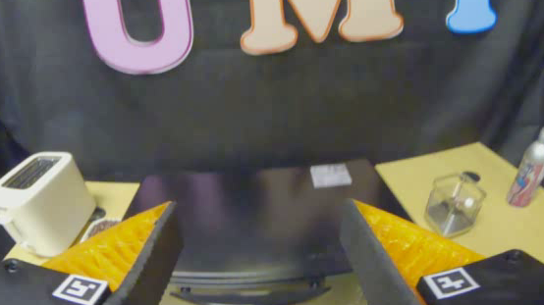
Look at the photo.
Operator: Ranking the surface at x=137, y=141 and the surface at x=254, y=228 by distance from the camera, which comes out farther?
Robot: Farther: the surface at x=137, y=141
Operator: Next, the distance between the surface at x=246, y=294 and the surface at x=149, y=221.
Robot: Approximately 0.32 m.
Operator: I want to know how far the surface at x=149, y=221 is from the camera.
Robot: I'd say 0.13 m.
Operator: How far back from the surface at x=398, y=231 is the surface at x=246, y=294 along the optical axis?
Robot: It's 0.27 m deeper.
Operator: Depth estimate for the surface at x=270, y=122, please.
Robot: That's 0.72 m.
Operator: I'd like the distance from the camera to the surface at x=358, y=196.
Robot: The depth is 0.36 m.
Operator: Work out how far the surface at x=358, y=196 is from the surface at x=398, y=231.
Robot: Around 0.25 m.
